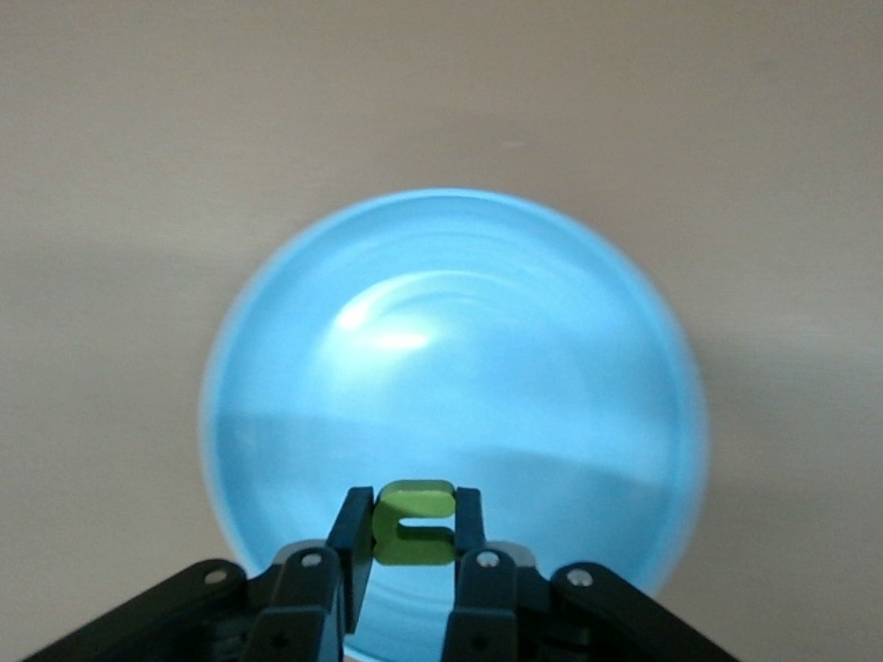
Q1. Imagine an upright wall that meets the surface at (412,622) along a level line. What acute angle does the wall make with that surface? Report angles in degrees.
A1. 62°.

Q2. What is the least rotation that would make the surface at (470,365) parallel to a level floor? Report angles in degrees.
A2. 1°.

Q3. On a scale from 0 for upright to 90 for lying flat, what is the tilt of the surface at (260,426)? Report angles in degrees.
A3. 65°.

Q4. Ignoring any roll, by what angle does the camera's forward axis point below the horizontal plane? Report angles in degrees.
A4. 84°.

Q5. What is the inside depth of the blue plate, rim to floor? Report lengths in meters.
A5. 0.02 m.

